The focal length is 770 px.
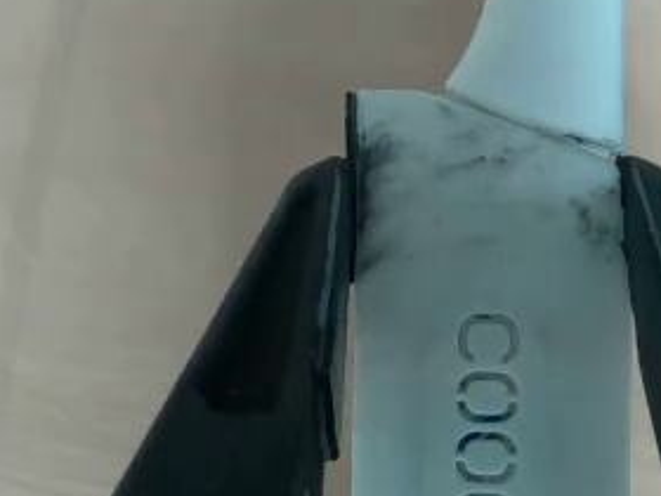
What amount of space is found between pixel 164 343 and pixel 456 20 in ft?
0.41

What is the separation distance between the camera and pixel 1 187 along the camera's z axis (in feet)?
0.74

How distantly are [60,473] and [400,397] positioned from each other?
0.12 meters

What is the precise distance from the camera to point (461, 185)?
4.72 inches

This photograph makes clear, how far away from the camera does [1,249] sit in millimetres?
222

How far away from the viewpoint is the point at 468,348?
11.9 cm

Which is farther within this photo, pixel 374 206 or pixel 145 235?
pixel 145 235

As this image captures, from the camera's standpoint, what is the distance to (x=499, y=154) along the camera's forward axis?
0.12 meters

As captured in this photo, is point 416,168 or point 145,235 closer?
point 416,168

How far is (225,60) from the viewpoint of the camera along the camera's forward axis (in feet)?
0.76

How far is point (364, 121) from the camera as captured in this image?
124mm

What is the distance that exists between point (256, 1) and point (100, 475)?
0.14 metres

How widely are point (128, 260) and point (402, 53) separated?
3.83 inches

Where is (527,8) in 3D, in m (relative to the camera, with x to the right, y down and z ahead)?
(0.032, -0.040, 0.122)

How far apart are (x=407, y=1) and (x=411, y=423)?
0.15 m

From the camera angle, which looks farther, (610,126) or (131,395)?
(131,395)

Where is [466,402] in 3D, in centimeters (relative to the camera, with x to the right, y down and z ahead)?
(2.1, 2.4, 11.9)

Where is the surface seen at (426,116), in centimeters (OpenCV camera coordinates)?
(1.5, -2.1, 12.2)

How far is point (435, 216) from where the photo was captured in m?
0.12

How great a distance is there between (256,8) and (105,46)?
0.149ft

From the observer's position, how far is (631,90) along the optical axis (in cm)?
21.6
